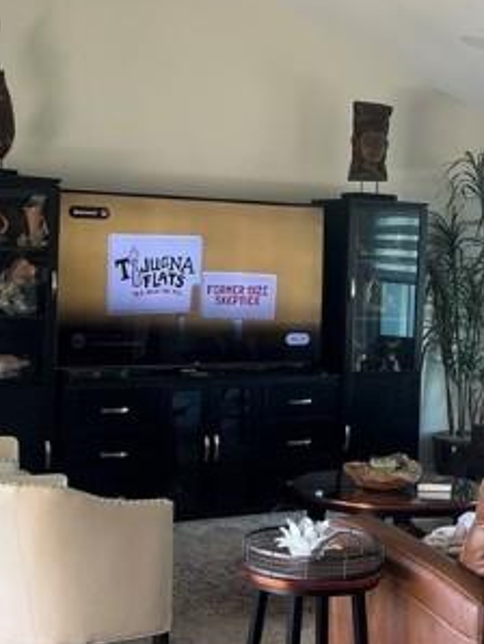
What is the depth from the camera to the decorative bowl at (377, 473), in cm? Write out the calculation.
Edge pixels: (345, 475), (420, 465)
Actual span across the line of sight ≈ 31.5 cm
Span in the image = √((420 - 345)² + (475 - 465)²) = 76 px
Focal length ≈ 1240 px
Distance = focal length · actual span / span in the image = 1240 · 31.5 / 76 = 513.9 cm
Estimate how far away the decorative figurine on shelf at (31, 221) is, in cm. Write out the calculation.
Edge pixels: (37, 194), (32, 250)
Actual span across the line of sight ≈ 30.0 cm
Span in the image = √((37 - 32)² + (250 - 194)²) = 56 px
Distance = focal length · actual span / span in the image = 1240 · 30.0 / 56 = 664.3 cm
